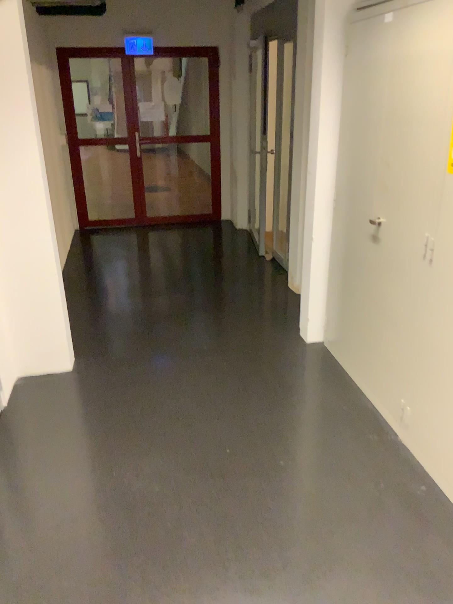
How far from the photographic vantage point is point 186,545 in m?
1.85

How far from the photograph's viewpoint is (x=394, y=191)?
2234mm

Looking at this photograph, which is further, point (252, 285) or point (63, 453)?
point (252, 285)

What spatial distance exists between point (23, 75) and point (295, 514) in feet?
7.87

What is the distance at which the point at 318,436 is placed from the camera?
7.95ft

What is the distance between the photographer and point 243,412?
262 cm

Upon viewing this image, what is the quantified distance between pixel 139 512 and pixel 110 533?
14 cm

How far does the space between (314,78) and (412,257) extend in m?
1.25

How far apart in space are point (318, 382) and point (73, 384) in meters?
1.42

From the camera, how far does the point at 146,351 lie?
10.8 feet

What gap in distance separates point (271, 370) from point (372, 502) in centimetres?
112

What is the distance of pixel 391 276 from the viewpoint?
91.3 inches

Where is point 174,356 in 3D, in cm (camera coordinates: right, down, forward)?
(-33, 39, 321)

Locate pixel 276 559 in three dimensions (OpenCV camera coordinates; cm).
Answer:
(18, 95, 179)

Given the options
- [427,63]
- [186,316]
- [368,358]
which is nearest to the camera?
[427,63]

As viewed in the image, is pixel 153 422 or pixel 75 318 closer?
pixel 153 422

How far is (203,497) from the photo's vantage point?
207 cm

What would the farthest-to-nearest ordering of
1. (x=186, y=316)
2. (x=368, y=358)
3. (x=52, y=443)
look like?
(x=186, y=316) → (x=368, y=358) → (x=52, y=443)

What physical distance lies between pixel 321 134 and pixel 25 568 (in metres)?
2.49

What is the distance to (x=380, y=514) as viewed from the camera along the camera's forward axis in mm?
1976

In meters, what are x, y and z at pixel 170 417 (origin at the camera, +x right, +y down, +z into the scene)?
(-0.29, 0.63, 2.58)

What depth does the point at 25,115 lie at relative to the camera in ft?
8.30

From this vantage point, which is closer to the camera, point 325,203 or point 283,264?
point 325,203
